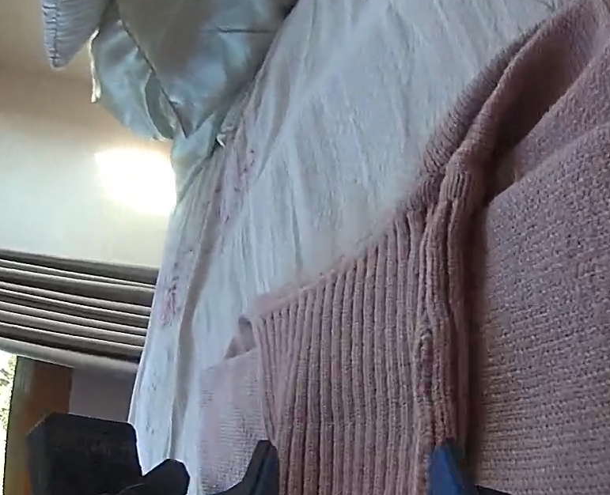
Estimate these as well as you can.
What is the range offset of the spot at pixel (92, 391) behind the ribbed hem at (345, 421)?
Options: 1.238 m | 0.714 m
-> 1.238 m
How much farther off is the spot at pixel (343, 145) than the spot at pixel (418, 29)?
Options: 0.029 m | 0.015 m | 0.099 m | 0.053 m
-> 0.053 m
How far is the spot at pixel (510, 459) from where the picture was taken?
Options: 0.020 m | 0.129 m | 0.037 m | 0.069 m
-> 0.129 m
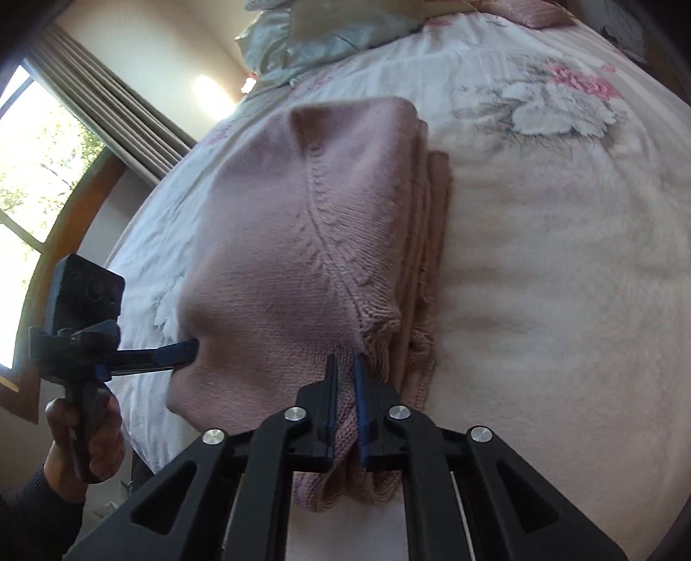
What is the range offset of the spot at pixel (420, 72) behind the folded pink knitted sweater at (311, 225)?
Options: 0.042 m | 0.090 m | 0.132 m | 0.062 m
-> 0.132 m
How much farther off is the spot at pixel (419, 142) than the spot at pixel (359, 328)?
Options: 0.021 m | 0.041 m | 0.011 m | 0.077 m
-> 0.041 m
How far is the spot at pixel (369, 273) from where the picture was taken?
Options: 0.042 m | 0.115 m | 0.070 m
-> 0.115 m
